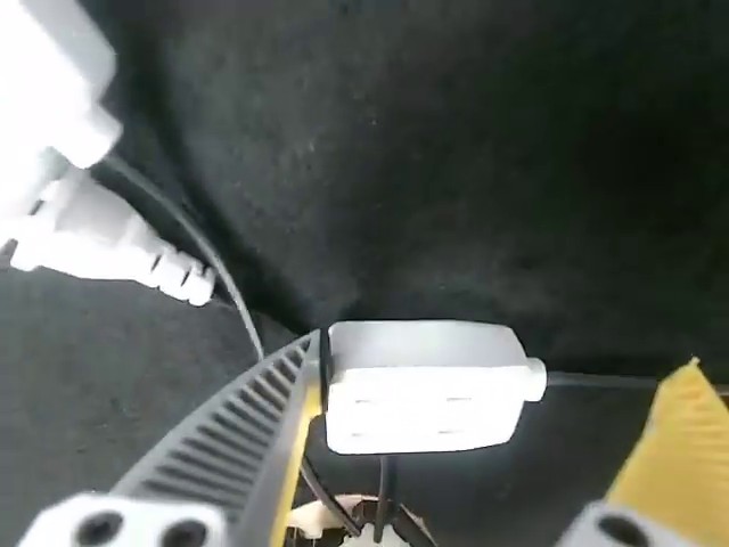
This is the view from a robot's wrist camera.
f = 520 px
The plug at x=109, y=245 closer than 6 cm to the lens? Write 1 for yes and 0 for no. 0
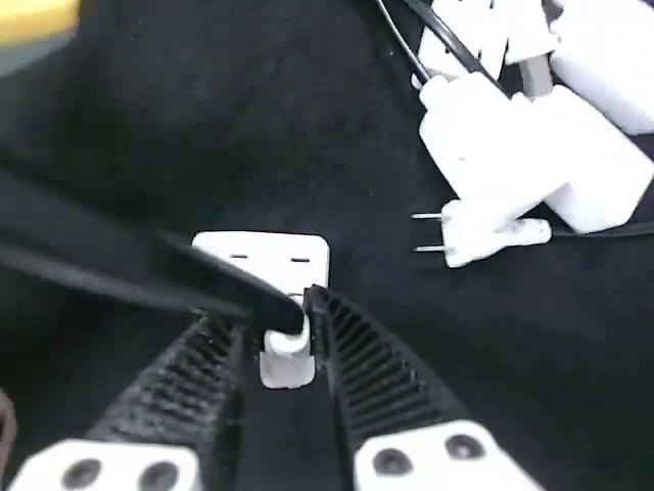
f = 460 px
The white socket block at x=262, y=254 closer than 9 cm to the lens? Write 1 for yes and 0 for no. 0
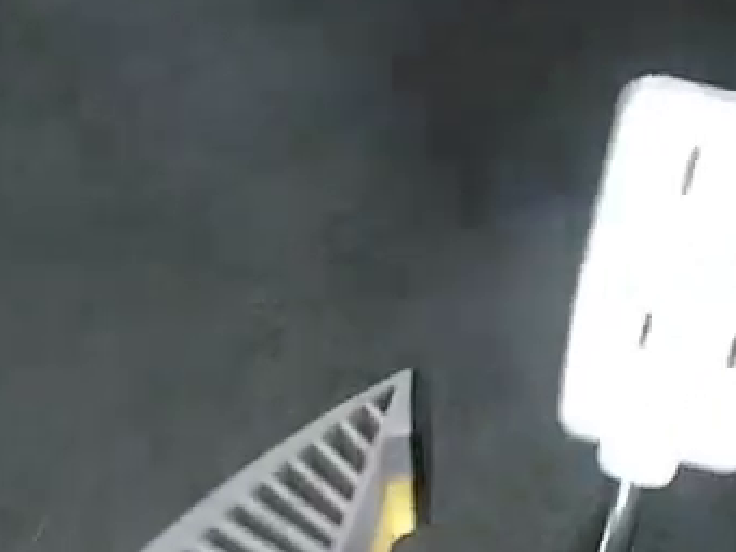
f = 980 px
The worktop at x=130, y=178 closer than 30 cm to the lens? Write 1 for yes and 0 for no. 1
